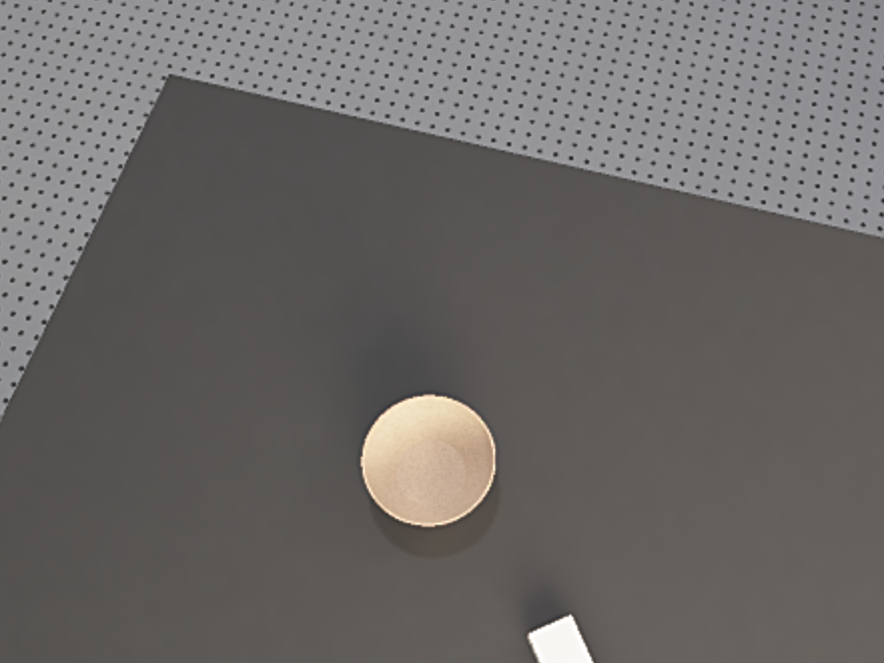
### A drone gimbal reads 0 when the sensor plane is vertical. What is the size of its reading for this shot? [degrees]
67 degrees

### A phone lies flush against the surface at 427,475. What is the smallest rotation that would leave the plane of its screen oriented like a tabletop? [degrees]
0 degrees

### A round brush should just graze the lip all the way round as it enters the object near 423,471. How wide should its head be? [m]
0.085 m

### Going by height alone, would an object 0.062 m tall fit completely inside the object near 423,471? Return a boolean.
false

